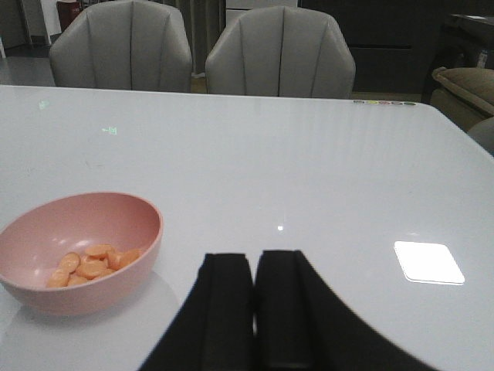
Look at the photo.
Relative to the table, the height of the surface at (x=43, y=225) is 4.5 cm.
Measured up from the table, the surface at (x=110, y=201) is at 4.8 cm.
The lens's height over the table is 25.0 cm.
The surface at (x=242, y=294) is 17.8 cm above the table.
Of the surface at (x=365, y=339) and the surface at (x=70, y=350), the surface at (x=70, y=350) is lower.
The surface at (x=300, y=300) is 17.8 cm above the table.
